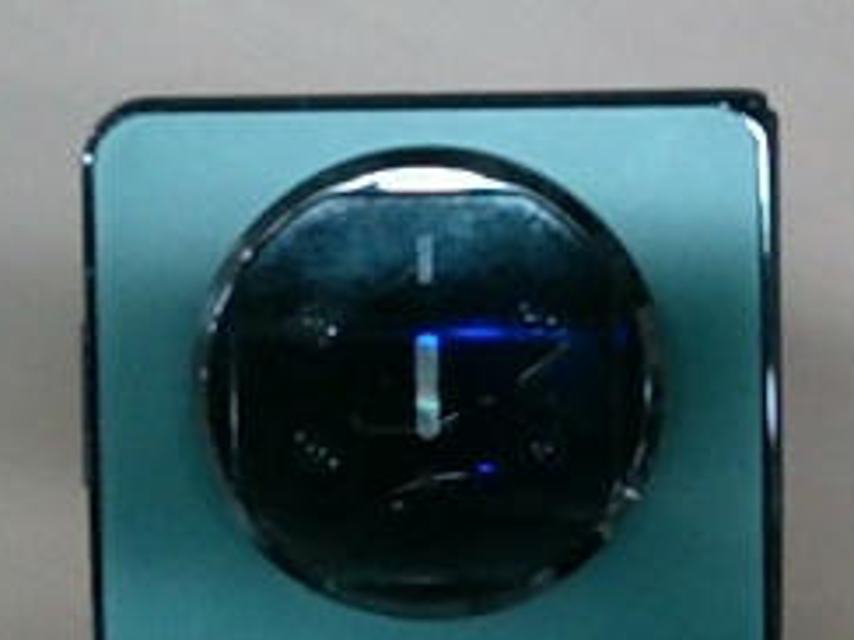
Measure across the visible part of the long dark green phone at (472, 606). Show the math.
Physical span ≈ 6.6 cm
Edge pixels: (99, 606), (771, 606)
Span in pixels = 771 - 99 = 672 px
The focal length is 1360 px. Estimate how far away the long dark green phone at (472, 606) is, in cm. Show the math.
Distance from the camera = focal length × physical span / span in pixels = 1360 × 6.6 / 672 = 13.4 cm
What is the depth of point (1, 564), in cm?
20.0
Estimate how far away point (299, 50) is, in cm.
19.3
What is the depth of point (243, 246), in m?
0.129
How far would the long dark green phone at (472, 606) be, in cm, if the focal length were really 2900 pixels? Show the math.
Distance from the camera = focal length × physical span / span in pixels = 2900 × 6.6 / 672 = 28.5 cm
